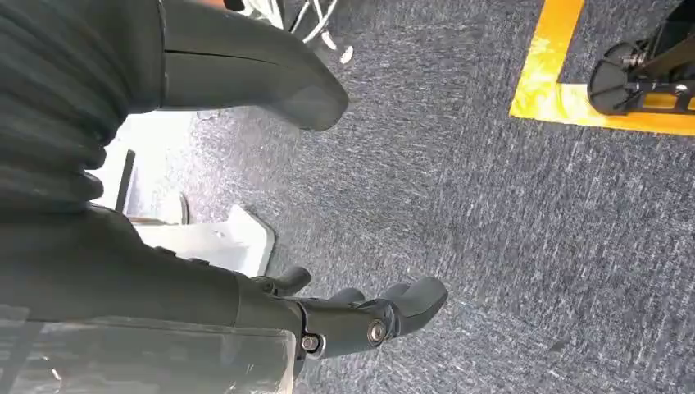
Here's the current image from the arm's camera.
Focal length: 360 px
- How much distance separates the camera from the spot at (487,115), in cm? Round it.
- around 61 cm
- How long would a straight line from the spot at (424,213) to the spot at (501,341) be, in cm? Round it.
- around 25 cm
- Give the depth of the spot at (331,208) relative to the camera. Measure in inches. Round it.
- around 34 in
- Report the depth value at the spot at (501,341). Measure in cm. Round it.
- around 54 cm
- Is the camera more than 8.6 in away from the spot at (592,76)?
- yes
